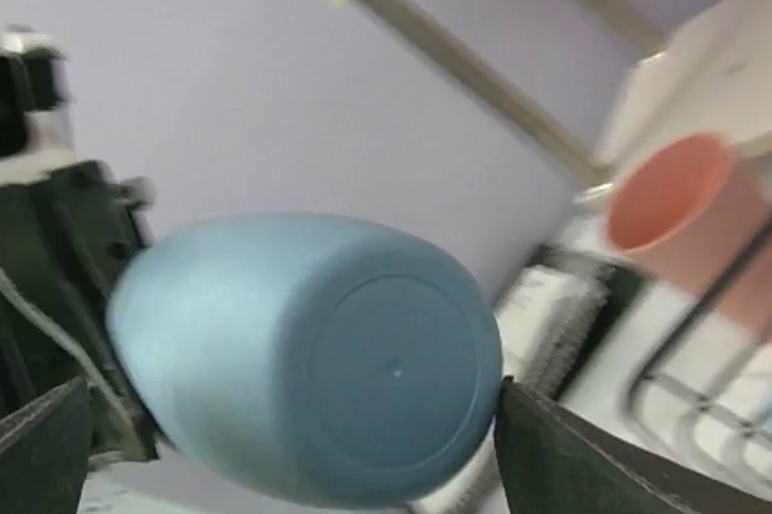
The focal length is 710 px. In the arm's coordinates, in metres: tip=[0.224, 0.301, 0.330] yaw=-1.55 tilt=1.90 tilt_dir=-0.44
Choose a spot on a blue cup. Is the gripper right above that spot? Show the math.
Blue cup: at (314, 354)
Where the gripper would land: (292, 399)
Gap right in the image ≈ 0.017 m
Gap up in the image ≈ -0.020 m, after correcting for the viewing angle (in raw pixels, the point is above the landing spot)
Image right, in the arm's axes = (cos(yaw), sin(yaw)) = (cos(-1.55), sin(-1.55)) = (0.021, -1.000)
Image up, in the arm's axes = (-sin(yaw), cos(yaw)) = (1.000, 0.021)
Move = gap right × image right + gap up × image up = 0.017 × (0.021, -1.000) + (-0.020) × (1.000, 0.021) = (-0.020, -0.017) m
Goal = tip + move = (0.224, 0.301) + (-0.020, -0.017) = (0.204, 0.284) m
Length of the move = √((-0.020)² + (-0.017)²) = 0.026 m
Lined up (within 0.02 m)? 0.026 ≥ 0.02, so no
